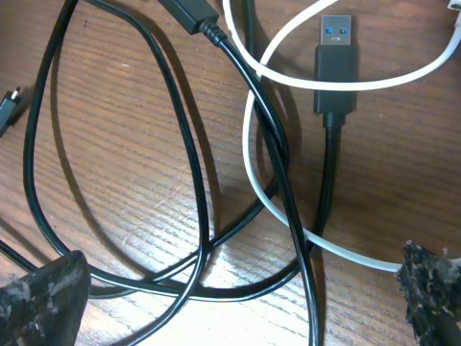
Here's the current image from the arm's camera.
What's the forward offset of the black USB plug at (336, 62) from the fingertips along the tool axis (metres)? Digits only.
0.063
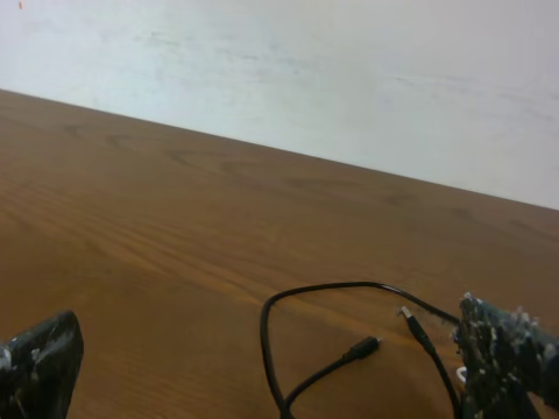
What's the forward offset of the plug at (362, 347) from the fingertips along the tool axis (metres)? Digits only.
0.157
